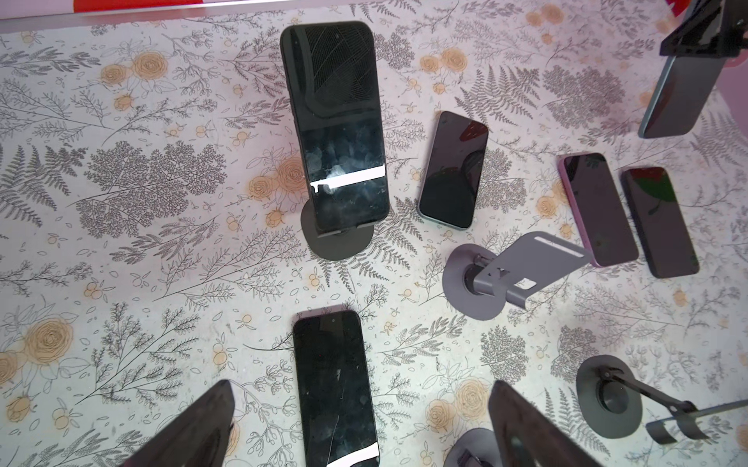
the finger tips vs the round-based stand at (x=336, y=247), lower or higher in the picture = lower
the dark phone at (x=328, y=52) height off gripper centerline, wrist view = up 11.8 cm
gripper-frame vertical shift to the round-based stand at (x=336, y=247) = down 5.1 cm
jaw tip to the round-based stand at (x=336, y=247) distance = 20.8 cm
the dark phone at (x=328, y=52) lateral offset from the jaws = left 2.7 cm
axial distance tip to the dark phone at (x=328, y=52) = 16.8 cm
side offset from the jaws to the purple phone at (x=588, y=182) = right 29.5 cm
